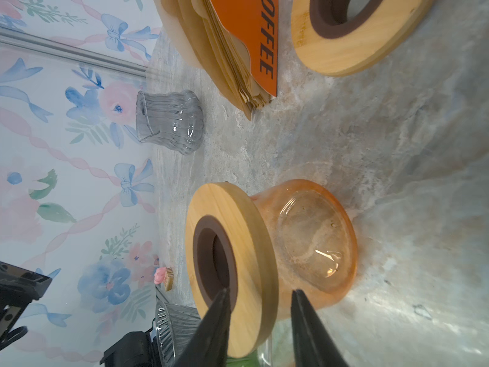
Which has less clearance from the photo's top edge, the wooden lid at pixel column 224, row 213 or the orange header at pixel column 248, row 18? the orange header
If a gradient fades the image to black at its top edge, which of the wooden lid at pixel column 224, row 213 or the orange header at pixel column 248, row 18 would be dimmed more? the orange header
